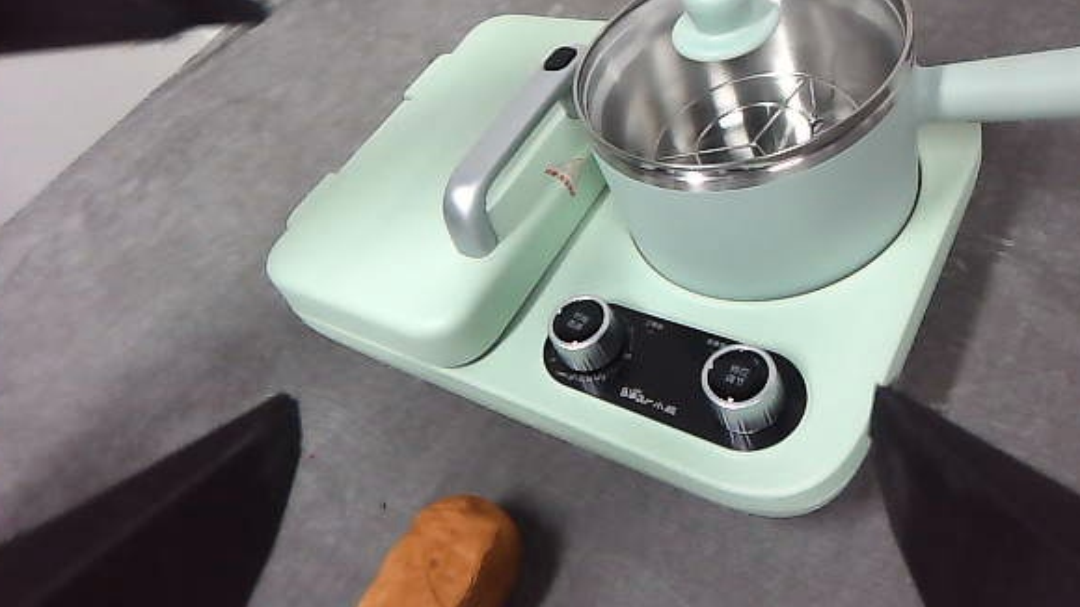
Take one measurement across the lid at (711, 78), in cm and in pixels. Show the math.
True size ≈ 15.2 cm
Opposite edges: (588, 120), (909, 13)
Size in pixels = √((909 - 588)² + (120 - 13)²) = 338 px
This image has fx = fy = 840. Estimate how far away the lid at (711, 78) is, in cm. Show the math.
Depth = focal length × true size / size in pixels = 840 × 15.2 / 338 = 37.8 cm
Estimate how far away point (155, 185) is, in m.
0.771
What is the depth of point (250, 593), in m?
0.109
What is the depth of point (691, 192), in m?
0.360
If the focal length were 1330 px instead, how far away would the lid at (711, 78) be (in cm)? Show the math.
Depth = focal length × true size / size in pixels = 1330 × 15.2 / 338 = 59.8 cm
